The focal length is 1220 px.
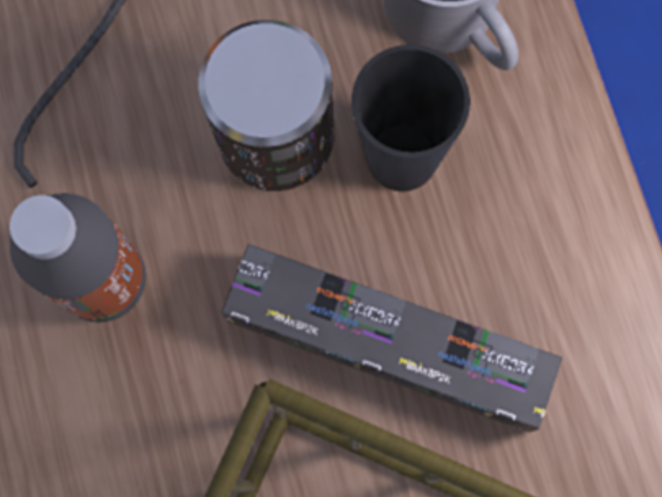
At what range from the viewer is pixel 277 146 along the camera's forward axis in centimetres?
66.8

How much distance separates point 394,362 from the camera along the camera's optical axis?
0.708 metres

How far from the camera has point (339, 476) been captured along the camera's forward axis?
73.5cm

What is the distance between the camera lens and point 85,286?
25.64 inches

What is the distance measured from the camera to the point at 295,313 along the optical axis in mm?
714

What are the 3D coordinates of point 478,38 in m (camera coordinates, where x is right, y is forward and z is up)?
(0.093, 0.764, 0.133)

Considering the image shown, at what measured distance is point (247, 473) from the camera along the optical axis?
0.727 m

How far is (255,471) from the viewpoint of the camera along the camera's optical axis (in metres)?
0.725

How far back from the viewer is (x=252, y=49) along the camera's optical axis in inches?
26.51

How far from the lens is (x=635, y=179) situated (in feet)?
2.522
